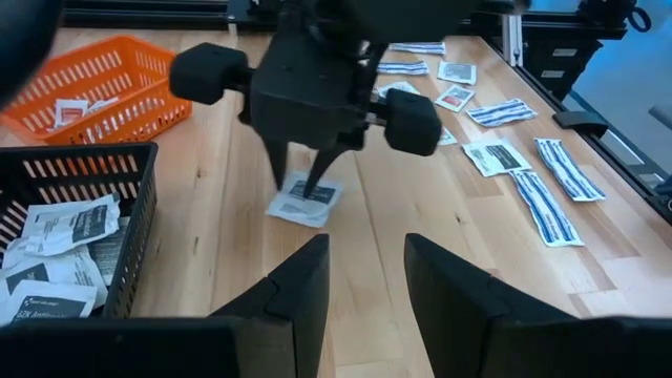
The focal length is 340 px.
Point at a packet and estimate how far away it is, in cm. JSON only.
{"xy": [299, 209], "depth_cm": 28.7}
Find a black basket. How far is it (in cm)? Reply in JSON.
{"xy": [63, 236], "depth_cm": 23.4}
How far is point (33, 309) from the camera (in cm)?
20.0
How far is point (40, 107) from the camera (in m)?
0.32
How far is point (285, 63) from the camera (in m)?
0.18
